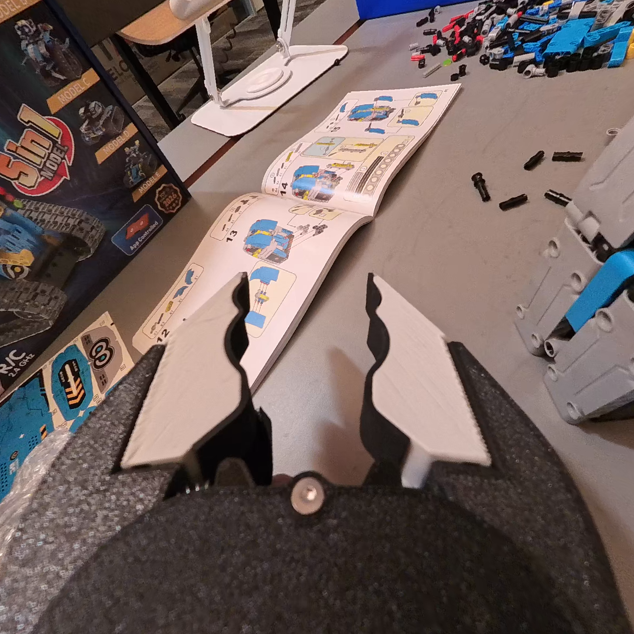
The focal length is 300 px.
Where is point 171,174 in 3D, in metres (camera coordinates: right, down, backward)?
(-0.155, -0.153, -0.305)

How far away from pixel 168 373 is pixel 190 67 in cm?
402.5

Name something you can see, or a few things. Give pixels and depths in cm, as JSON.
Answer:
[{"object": "grey table", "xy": [437, 294], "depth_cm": 18.5}, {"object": "open instruction booklet", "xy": [303, 195], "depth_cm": 26.4}, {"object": "white lamp stand", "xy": [265, 76], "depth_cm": 42.5}, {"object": "tall printed box", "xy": [54, 179], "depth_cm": 22.8}, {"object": "sticker sheet", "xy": [46, 401], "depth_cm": 24.0}]

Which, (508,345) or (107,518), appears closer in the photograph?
(107,518)

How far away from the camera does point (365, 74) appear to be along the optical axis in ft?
1.17

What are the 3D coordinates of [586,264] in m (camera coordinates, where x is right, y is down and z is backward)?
(0.088, -0.018, -0.097)

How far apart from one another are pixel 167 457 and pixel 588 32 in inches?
17.48

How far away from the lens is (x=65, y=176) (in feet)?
0.77

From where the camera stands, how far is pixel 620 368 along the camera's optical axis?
9.4cm

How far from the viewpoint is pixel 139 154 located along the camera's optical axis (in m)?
0.27

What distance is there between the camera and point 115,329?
0.852 feet

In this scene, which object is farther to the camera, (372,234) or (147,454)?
(372,234)

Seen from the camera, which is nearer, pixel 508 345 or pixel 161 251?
pixel 508 345

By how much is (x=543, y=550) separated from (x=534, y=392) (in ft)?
0.38

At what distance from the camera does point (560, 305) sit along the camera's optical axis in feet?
0.39

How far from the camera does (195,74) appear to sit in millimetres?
2693

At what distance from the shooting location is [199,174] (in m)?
0.36

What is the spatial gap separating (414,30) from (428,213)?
0.35m
